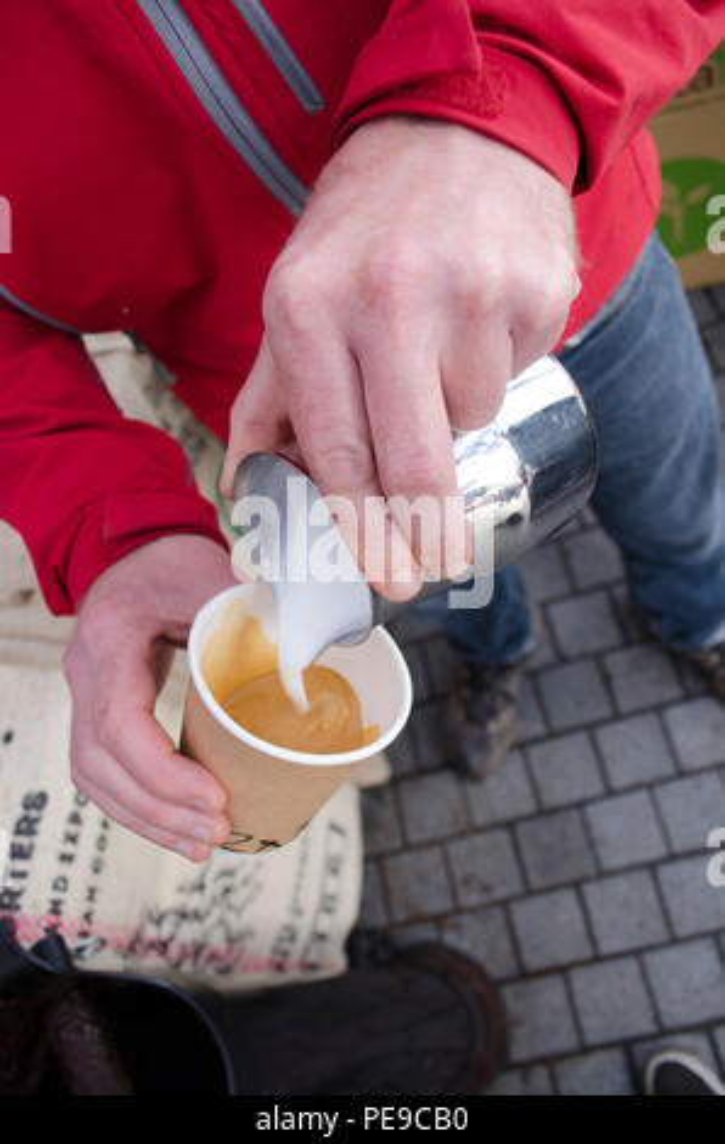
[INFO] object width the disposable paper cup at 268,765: 8.0 cm
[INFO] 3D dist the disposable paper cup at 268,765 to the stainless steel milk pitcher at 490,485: 10.3 cm
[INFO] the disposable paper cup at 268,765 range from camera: 42.5 cm
